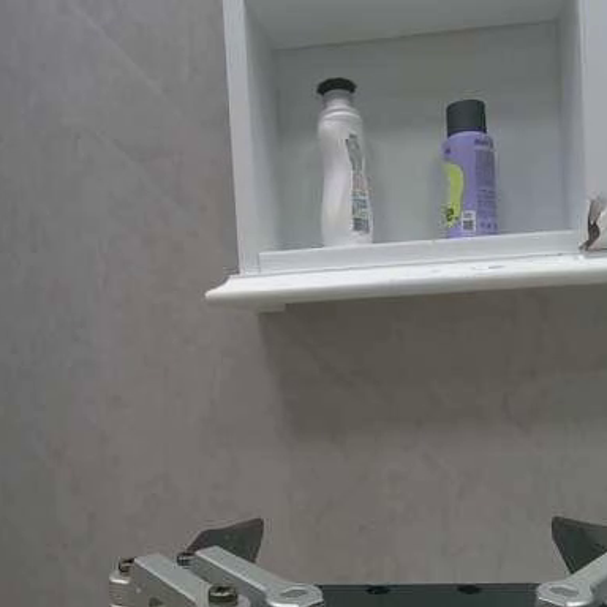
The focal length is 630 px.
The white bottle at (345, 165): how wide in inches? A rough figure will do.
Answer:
1 inch
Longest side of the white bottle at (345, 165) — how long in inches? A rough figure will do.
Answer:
4 inches
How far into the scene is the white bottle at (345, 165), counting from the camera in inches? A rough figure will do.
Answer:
16 inches
